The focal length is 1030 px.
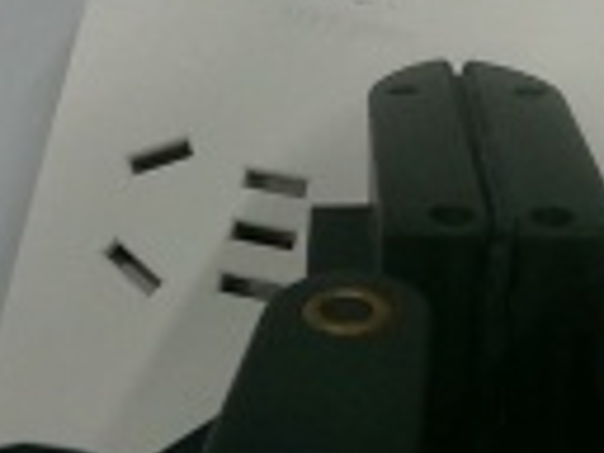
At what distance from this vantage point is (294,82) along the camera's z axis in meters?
0.128

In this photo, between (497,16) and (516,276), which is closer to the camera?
(516,276)

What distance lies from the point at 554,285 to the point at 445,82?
3.3cm

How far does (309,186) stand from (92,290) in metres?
0.029

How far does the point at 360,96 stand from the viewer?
127mm

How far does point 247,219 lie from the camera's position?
0.412ft

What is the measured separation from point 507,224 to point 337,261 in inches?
0.67

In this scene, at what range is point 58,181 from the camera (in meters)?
0.128

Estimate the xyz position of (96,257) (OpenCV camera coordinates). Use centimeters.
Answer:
(-2.4, 0.4, 12.6)

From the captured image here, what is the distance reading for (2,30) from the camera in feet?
0.542

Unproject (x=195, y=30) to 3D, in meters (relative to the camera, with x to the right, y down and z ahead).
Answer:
(-0.013, -0.025, 0.130)

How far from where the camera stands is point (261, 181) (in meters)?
0.126

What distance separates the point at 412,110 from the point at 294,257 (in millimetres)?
31

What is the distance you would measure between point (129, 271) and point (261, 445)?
64 millimetres

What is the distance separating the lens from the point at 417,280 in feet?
0.273

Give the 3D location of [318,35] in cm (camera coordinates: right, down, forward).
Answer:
(0.2, -2.4, 12.8)

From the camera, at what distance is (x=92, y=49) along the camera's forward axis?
131 mm

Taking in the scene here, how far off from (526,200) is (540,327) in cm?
1.1

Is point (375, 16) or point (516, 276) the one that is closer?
point (516, 276)

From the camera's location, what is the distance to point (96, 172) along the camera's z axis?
0.128 meters
